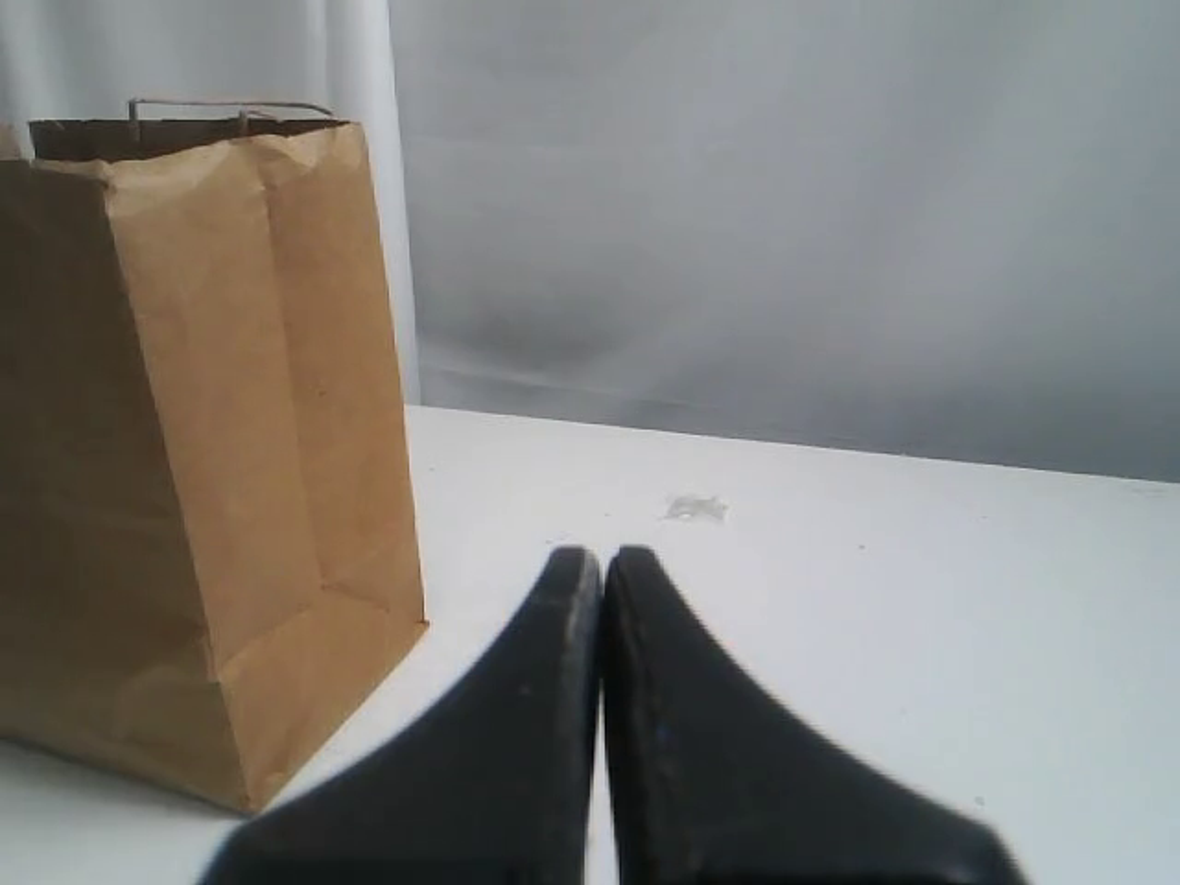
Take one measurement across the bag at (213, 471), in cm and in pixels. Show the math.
Real size ~ 31.0 cm
Edges: (213, 120), (213, 801)
Apparent size = 801 - 120 = 681 px
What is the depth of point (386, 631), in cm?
46.9
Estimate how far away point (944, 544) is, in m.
0.577
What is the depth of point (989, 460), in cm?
78.9
